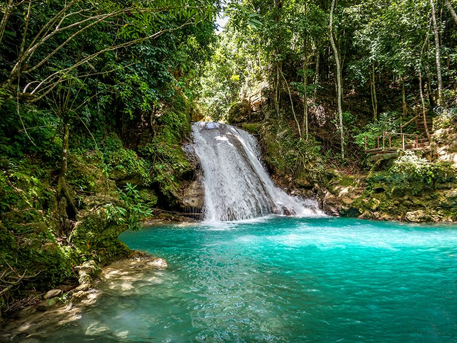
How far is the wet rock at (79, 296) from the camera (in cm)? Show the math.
Edges: (71, 296), (87, 294)
Real size ≈ 22.2 cm
Apparent size = √((87 − 71)² + (296 − 294)²) = 16 px
Focal length ≈ 260 px
Depth = focal length × real size / apparent size = 260 × 22.2 / 16 = 360.8 cm
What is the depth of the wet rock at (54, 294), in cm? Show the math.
Edges: (43, 297), (62, 290)
Real size ≈ 26.4 cm
Apparent size = √((62 − 43)² + (297 − 290)²) = 20 px
Depth = focal length × real size / apparent size = 260 × 26.4 / 20 = 343.2 cm
